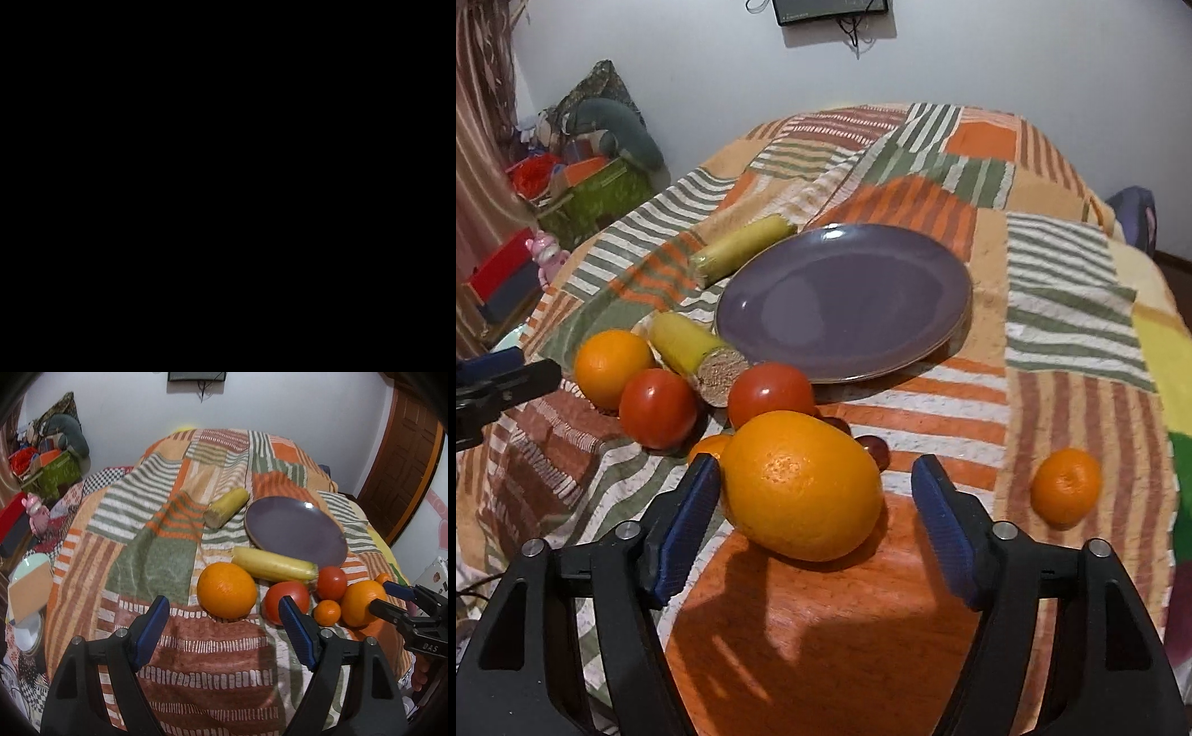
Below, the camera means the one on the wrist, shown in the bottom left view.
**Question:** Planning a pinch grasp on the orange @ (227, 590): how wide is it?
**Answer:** It's about 6.0 cm across.

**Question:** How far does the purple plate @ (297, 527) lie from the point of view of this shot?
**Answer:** It's about 29.3 cm away.

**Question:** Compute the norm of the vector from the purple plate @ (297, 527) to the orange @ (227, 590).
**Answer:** Estimated: 20.7 cm.

